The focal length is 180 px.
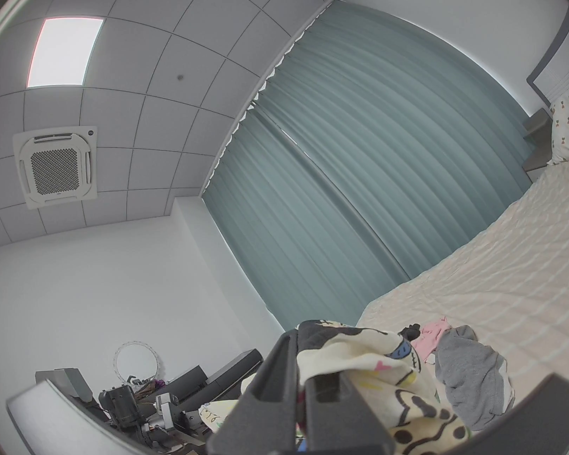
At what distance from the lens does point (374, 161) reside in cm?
134.8

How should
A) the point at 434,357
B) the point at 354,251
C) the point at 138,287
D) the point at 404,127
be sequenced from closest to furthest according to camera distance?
the point at 434,357, the point at 404,127, the point at 354,251, the point at 138,287

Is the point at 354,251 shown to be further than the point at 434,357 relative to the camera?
Yes

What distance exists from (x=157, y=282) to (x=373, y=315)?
7.854ft

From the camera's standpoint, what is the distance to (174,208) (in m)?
2.59

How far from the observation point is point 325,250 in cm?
172.4

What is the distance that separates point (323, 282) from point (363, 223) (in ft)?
2.40

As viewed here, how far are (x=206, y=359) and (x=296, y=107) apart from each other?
293.0 cm

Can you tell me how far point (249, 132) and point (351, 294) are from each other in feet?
7.13

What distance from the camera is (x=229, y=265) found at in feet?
7.86

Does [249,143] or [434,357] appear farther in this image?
[249,143]

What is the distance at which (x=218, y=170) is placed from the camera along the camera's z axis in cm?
254.3

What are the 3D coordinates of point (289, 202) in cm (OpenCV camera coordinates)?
(4.9, -25.9, 189.4)

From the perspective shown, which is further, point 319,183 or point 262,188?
point 262,188

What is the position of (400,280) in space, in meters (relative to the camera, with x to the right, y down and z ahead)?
(0.980, 0.445, 1.326)

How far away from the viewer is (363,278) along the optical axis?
1.53 m

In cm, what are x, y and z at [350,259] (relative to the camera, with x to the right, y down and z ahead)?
(60.6, 28.5, 158.2)

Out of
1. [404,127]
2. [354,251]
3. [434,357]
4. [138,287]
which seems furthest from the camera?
[138,287]

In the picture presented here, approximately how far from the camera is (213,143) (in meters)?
2.25

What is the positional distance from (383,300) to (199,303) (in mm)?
2144

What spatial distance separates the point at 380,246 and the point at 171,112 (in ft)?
7.93

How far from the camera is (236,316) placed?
1.98m

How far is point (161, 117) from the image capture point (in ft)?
5.03
